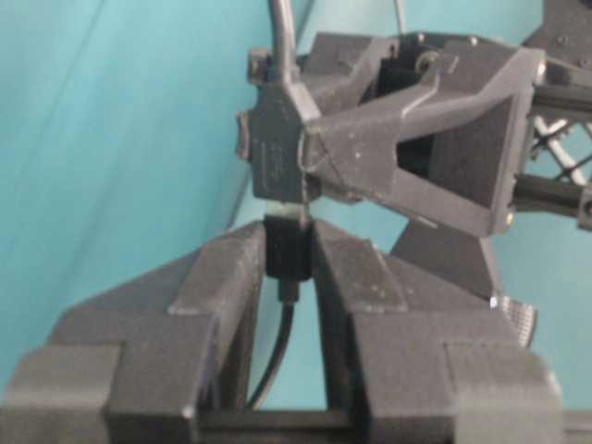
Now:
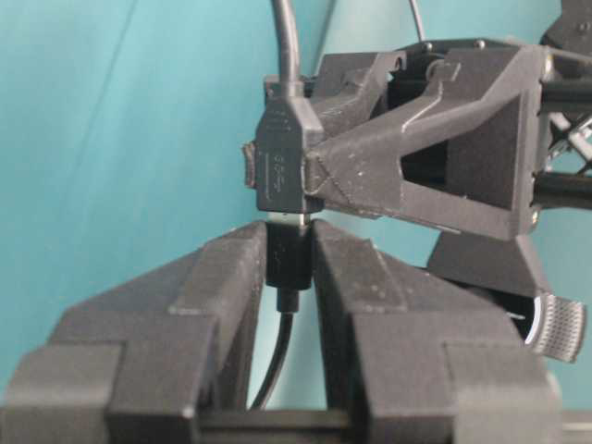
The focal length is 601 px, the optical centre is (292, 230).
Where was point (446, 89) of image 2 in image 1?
[443, 80]
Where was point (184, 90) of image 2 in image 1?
[158, 55]
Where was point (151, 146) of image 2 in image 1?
[118, 110]
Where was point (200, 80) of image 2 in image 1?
[175, 47]
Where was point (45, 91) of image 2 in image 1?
[12, 37]
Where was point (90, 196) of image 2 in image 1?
[48, 155]
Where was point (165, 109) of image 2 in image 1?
[136, 73]
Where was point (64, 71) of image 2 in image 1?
[34, 18]
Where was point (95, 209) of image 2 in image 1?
[53, 169]
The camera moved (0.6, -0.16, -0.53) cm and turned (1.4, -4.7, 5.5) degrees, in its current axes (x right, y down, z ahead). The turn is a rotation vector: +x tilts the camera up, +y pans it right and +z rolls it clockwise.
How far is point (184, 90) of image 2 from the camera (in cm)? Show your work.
Match in image 1: (158, 55)
Lens distortion: small
Corrected for the turn = (158, 55) rotated by (-1.4, 4.7, -5.5) degrees = (195, 84)
Parallax in x = 195 - 184 = 11 px
Pixels from centre = 195 - 292 = -97 px
Depth = (focal length * move right - pixels from centre * move ahead) / parallax = (601 * 0.6 - (-97) * (-0.53)) / 11 = (360.6 - 51.41) / 11 = 309.19 / 11 = 28.1 cm
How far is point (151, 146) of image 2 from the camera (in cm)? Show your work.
Match in image 1: (118, 110)
Lens distortion: small
Corrected for the turn = (118, 110) rotated by (-1.4, 4.7, -5.5) degrees = (161, 142)
Parallax in x = 161 - 151 = 10 px
Pixels from centre = 161 - 292 = -131 px
Depth = (focal length * move right - pixels from centre * move ahead) / parallax = (601 * 0.6 - (-131) * (-0.53)) / 10 = (360.6 - 69.43) / 10 = 291.17 / 10 = 29.1 cm
